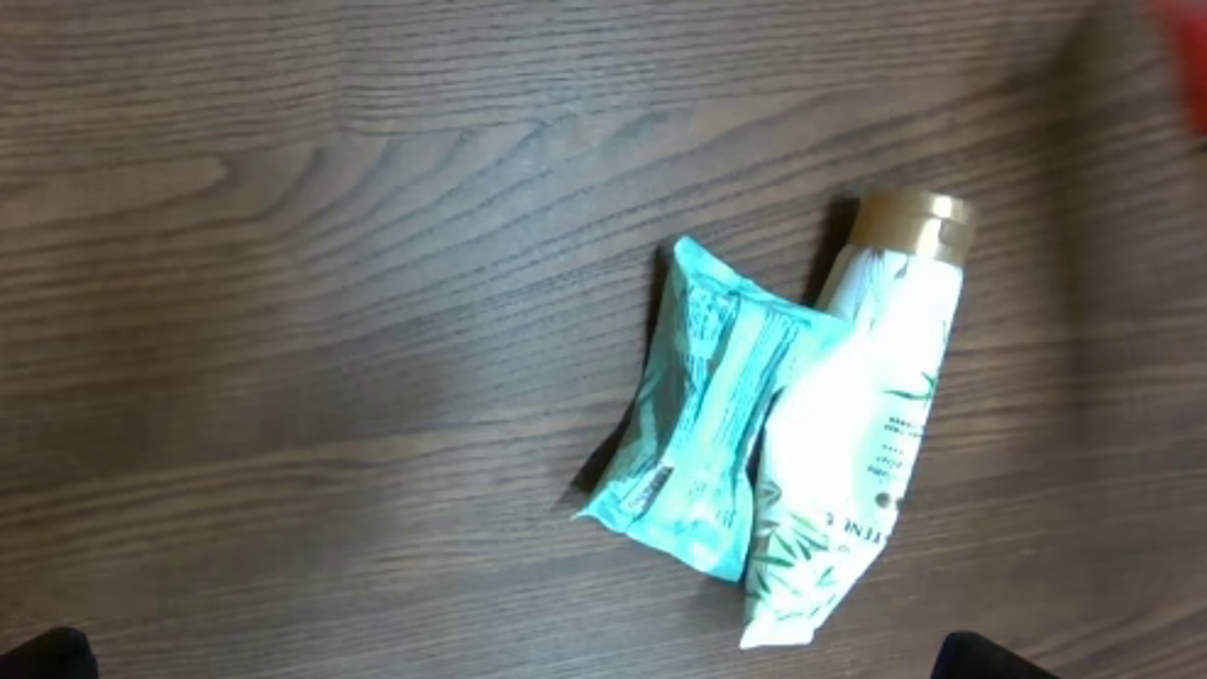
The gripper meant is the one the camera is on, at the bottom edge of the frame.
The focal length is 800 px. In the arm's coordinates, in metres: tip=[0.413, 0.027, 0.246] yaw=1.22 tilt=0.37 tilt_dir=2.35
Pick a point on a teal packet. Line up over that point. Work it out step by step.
Teal packet: at (734, 343)
Going straight down, the gripper lands at: (402, 399)
Error right in the picture ≈ 0.133 m
Error up in the picture ≈ 0.027 m
Picture right, in the arm's axes = (cos(yaw), sin(yaw)) = (cos(1.22), sin(1.22)) = (0.344, 0.939)
Picture up, in the arm's axes = (-sin(yaw), cos(yaw)) = (-0.939, 0.344)
Move = error right × picture right + error up × picture up = 0.133 × (0.344, 0.939) + 0.027 × (-0.939, 0.344) = (0.020, 0.134) m
Goal = tip + move = (0.413, 0.027) + (0.020, 0.134) = (0.433, 0.161) m
Length of the move = √(0.020² + 0.134²) = 0.135 m
Lined up before moving (within 0.02 m)? 0.135 ≥ 0.02, so no
